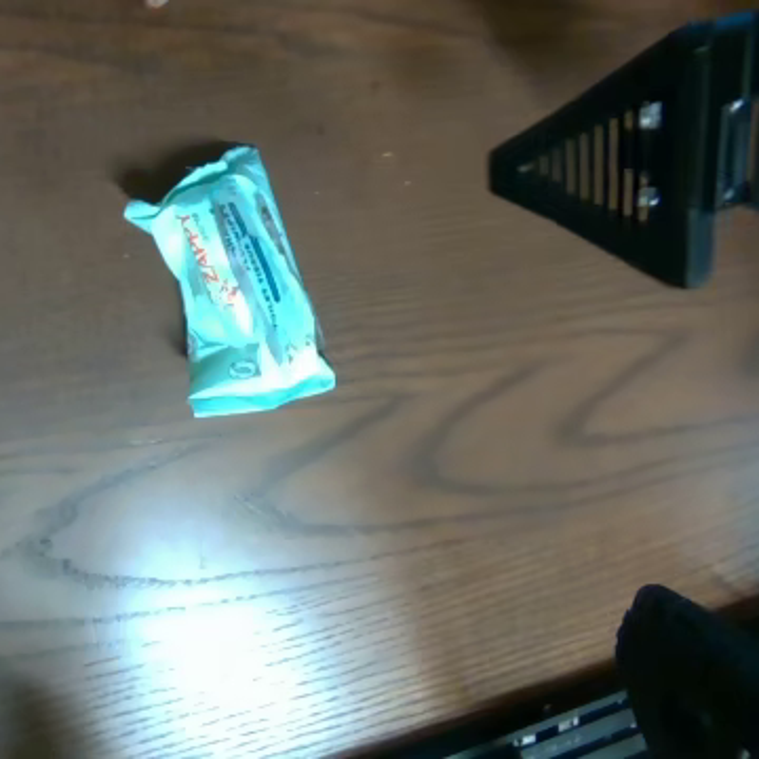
Q1. Robot, how far forward along the approach axis is the teal packet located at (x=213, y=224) from your fingertips? In m, please.
A1. 0.229

Q2. Is the teal packet right of the gripper or left of it?
A2. left

